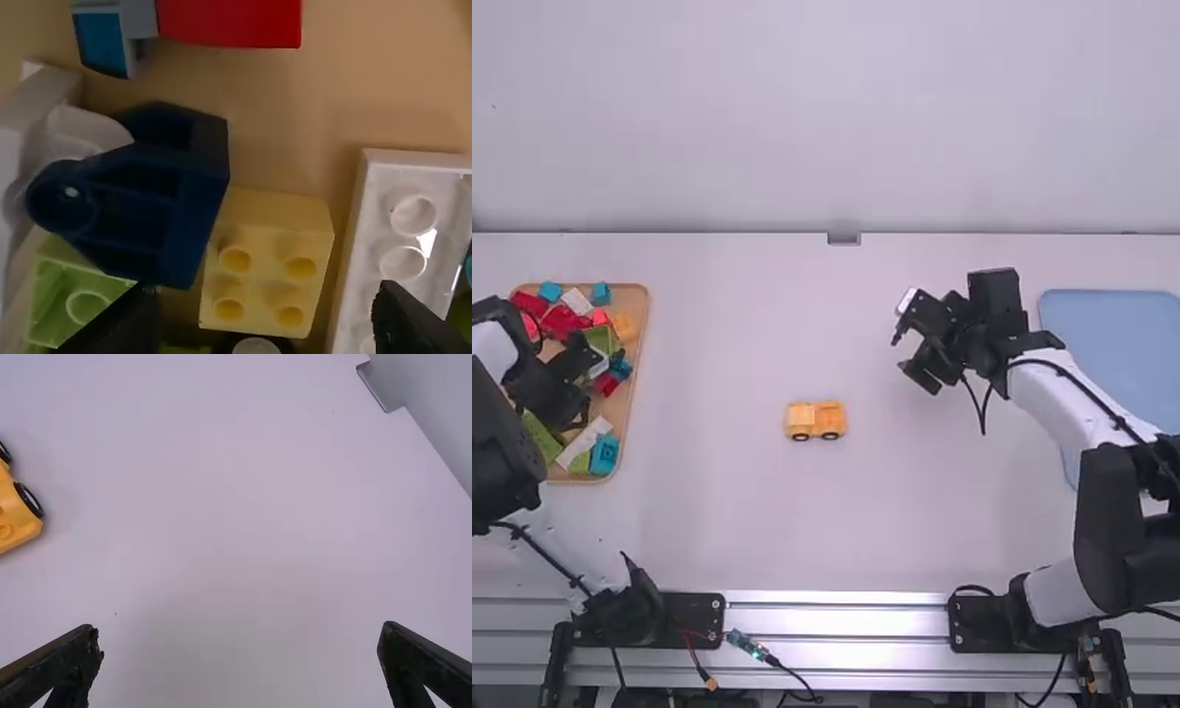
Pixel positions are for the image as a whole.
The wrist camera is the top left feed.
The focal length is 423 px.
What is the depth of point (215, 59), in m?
0.109
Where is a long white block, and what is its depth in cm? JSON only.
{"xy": [401, 261], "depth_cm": 12.3}
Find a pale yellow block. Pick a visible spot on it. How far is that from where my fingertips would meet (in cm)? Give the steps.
Where the fingertips would meet: at (266, 304), depth ≈ 9.5 cm
Pale yellow block: at (266, 261), depth ≈ 11.1 cm
Ahead = object depth - fingertip depth = 11.1 - 9.5 = 1.6 cm
Right of the fingertips ≈ 0.0 cm
Down from the fingertips ≈ -0.6 cm
Distance = sqrt(ahead^2 + right^2 + down^2) = sqrt(1.6^2 + 0.0^2 + (-0.6)^2) = 1.7 cm
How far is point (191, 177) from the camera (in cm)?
8.6
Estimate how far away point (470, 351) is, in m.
0.063
